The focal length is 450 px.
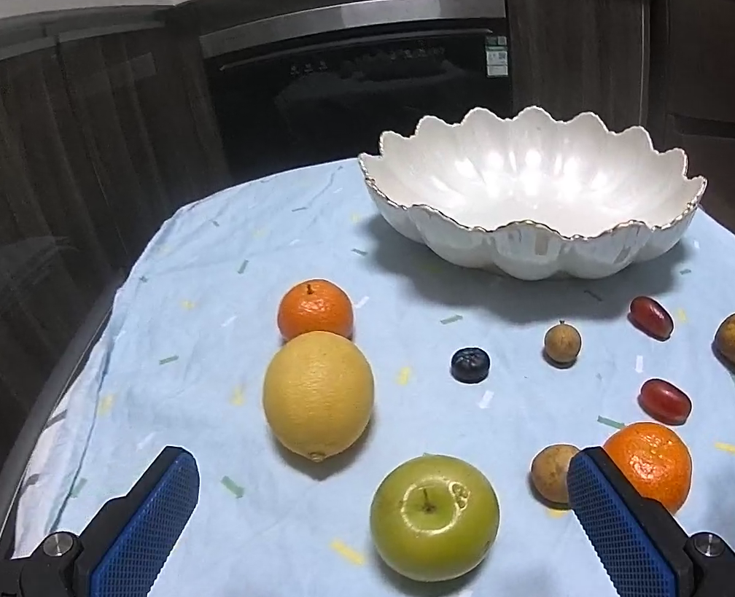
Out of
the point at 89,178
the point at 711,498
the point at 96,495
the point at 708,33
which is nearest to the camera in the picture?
the point at 711,498

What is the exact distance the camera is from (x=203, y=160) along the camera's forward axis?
2.789 feet

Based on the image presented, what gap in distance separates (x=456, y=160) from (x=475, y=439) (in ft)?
1.04

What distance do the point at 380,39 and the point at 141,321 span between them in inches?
27.00

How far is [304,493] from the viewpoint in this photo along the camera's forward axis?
0.628 ft

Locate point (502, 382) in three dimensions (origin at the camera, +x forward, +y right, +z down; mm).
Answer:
(233, 74, 45)

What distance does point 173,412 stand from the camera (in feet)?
0.79

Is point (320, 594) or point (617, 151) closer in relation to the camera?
point (320, 594)

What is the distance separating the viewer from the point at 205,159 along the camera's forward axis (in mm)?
856

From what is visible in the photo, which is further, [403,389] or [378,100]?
[378,100]

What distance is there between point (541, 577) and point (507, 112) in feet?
2.86

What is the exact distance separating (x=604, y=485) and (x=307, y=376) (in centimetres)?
13.3

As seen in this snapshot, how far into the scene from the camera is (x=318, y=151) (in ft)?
2.87

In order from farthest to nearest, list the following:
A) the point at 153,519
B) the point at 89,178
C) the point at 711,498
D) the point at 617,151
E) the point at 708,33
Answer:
1. the point at 708,33
2. the point at 89,178
3. the point at 617,151
4. the point at 711,498
5. the point at 153,519

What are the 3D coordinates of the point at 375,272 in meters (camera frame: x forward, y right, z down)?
(0.340, 0.006, -0.020)

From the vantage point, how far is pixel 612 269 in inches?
10.06

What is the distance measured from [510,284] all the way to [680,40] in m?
0.81

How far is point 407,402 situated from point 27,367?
35.9cm

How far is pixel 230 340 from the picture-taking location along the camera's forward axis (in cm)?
29.3

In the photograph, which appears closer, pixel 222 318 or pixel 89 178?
pixel 222 318

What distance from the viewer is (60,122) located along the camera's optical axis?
1.306ft

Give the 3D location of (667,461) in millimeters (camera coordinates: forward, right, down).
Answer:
(138, 117, 62)

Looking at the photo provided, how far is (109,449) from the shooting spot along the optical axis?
0.22 metres
